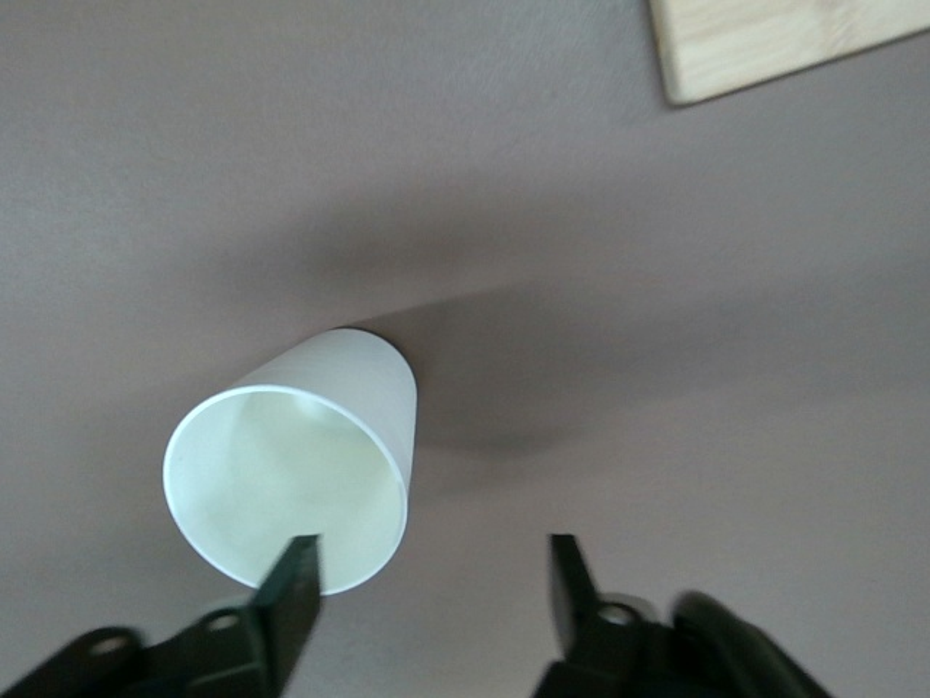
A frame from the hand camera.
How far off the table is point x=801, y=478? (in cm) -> Its height is 0.0 centimetres.
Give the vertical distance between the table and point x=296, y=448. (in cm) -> It's 2.5 centimetres up.
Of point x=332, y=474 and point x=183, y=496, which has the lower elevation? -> It's point x=332, y=474.
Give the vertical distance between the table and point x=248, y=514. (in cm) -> It's 6.1 centimetres up.
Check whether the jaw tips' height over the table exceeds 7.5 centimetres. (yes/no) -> Yes
